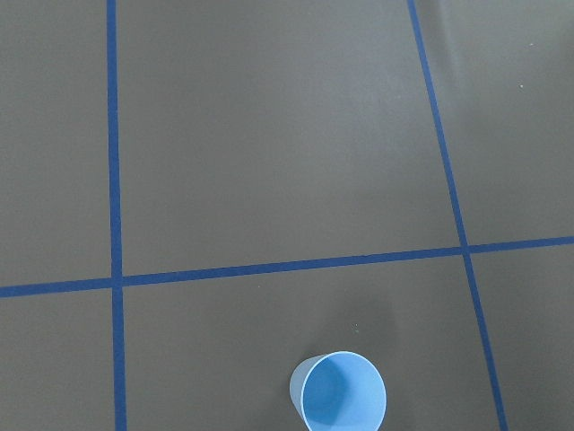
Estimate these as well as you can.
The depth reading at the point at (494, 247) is 0.527 metres.
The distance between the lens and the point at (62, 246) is 0.410 metres.
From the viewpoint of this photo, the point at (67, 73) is 0.453 metres away.
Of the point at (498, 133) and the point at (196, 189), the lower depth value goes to the point at (196, 189).
